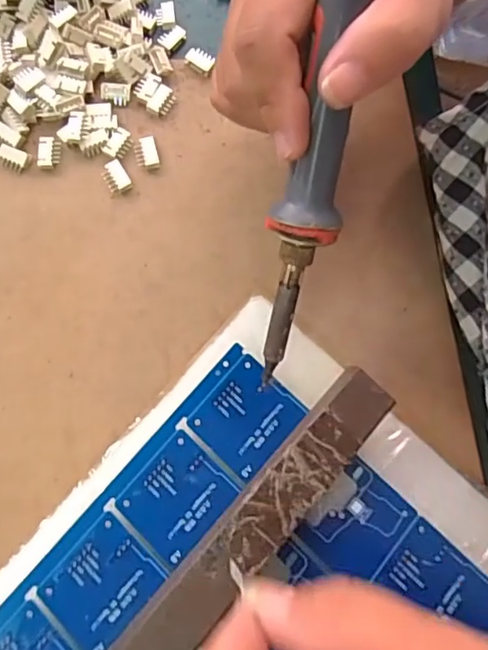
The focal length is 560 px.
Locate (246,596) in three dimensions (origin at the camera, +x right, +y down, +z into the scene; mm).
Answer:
(-1, 74, 179)

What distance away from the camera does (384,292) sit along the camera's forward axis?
11.15 inches

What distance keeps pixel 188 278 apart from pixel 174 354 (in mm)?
36

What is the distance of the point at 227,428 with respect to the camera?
9.62 inches

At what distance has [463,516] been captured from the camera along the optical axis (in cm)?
26.3

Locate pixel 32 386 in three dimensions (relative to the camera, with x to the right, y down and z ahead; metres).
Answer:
(-0.098, 0.026, 0.257)

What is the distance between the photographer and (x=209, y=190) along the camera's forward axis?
27.9 centimetres

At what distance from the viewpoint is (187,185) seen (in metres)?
0.278

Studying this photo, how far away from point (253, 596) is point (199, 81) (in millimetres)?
234

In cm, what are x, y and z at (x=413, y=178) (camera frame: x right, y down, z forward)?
(8.7, -8.0, 29.8)

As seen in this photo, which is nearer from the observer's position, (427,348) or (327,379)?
(327,379)

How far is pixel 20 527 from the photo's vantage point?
0.247 metres

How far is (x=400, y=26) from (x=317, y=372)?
14.8 cm

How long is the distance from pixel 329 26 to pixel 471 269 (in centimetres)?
13.6

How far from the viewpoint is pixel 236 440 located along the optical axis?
0.244 meters

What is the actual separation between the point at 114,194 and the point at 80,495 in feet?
0.450

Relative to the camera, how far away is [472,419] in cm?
28.4

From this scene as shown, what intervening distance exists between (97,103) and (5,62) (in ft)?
0.176

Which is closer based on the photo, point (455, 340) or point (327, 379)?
point (327, 379)

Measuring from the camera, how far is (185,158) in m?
0.280
